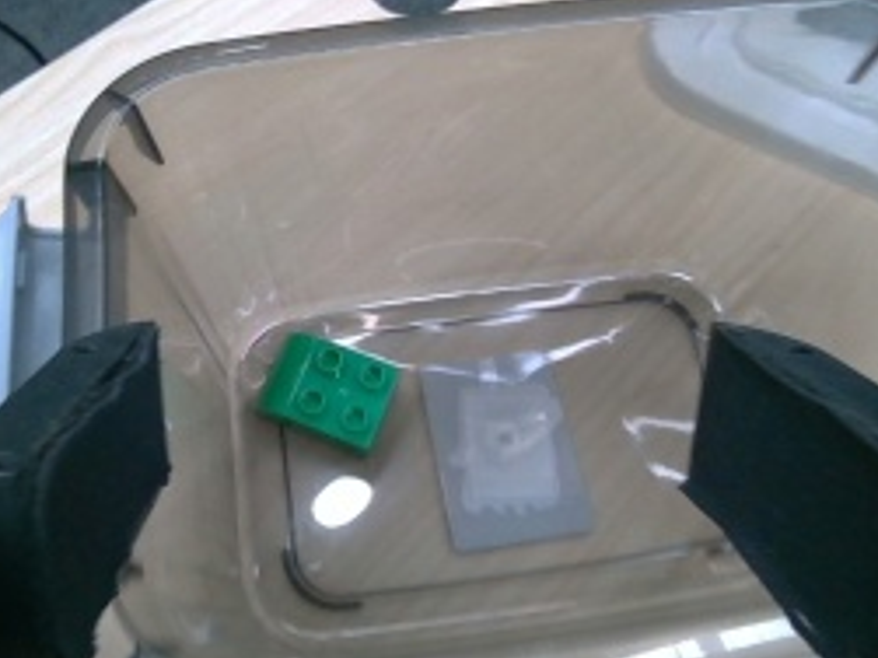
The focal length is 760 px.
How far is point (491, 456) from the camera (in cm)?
28.2
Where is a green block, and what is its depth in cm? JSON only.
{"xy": [327, 390], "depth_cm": 27.2}
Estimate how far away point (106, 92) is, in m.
0.195
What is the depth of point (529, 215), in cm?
27.9
